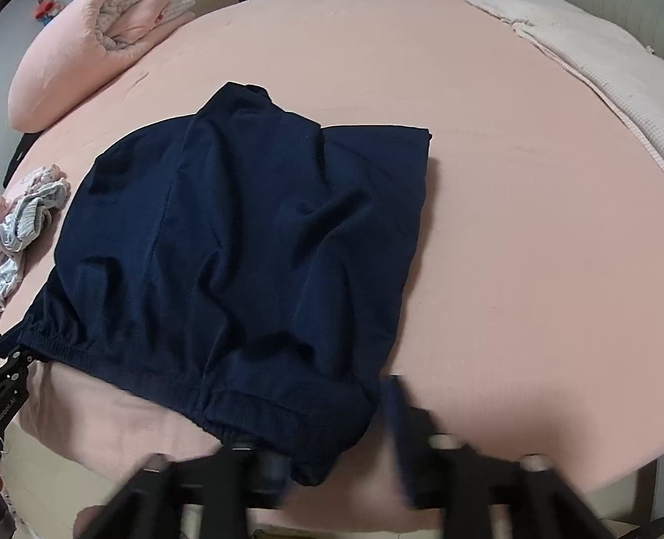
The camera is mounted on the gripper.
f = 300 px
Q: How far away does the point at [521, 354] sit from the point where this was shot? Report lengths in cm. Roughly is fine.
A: 12 centimeters
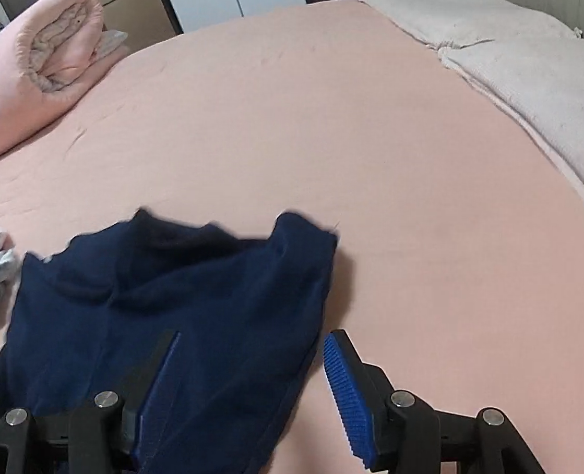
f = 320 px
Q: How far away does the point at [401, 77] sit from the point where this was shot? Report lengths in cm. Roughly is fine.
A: 46 centimeters
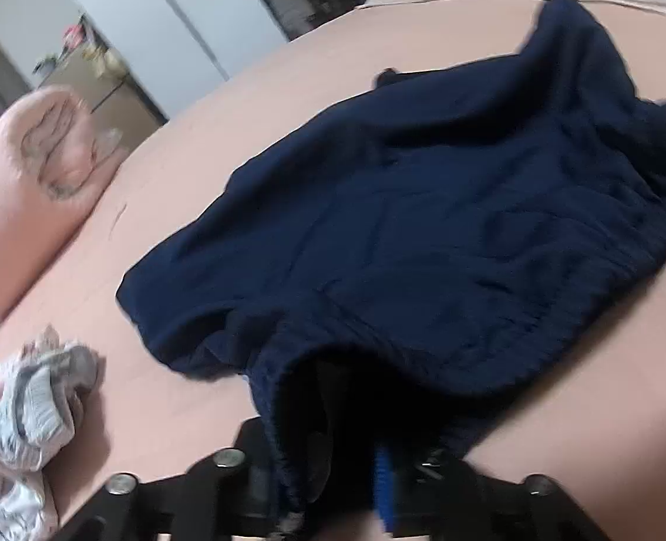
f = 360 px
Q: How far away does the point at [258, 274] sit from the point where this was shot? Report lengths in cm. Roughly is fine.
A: 18 centimeters
